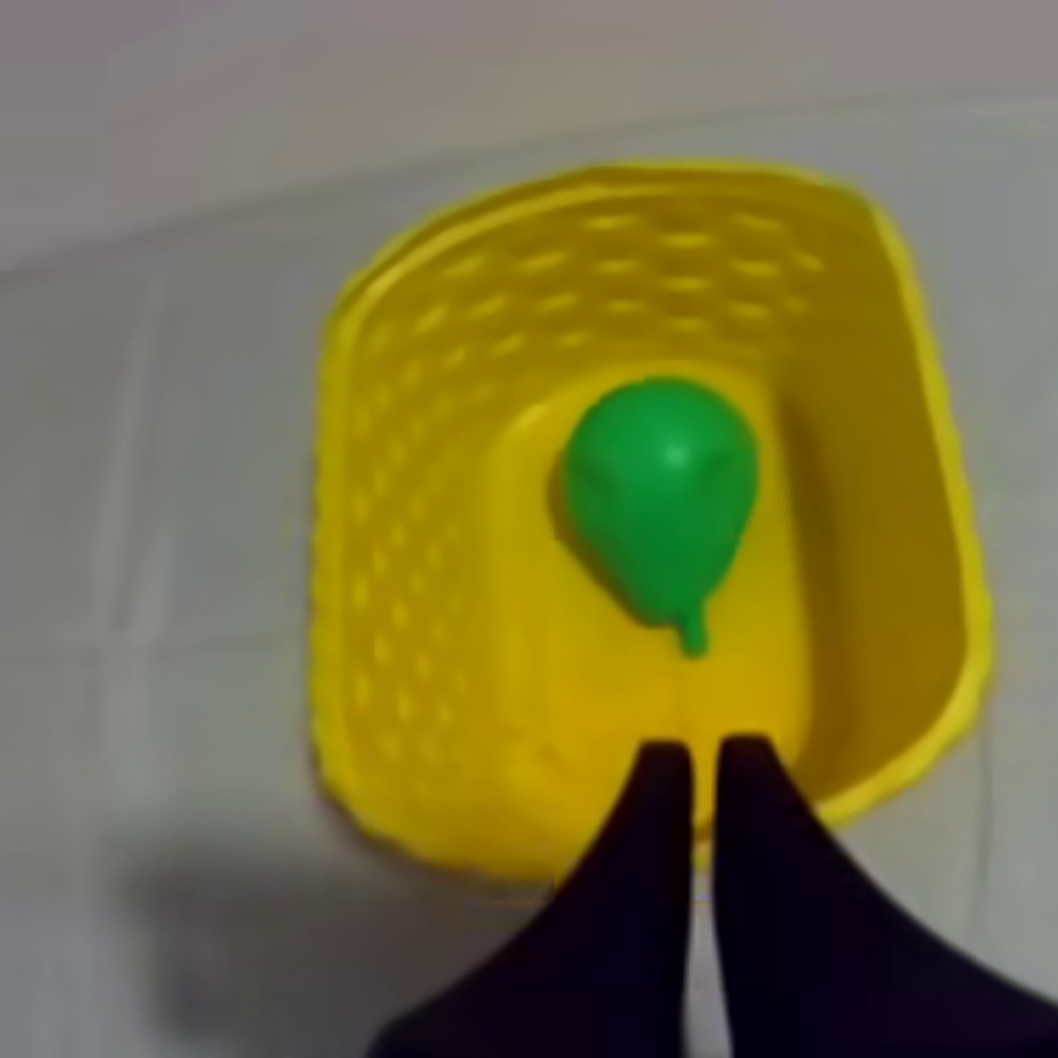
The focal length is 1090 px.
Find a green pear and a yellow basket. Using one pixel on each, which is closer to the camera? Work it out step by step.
Green pear: at (662, 491), depth ≈ 37.2 cm
Yellow basket: at (938, 479), depth ≈ 30.7 cm
Comparison: 30.7 < 37.2
Closer to the camera: yellow basket
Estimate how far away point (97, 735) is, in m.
0.413
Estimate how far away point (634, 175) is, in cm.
36.5
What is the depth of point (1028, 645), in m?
0.403
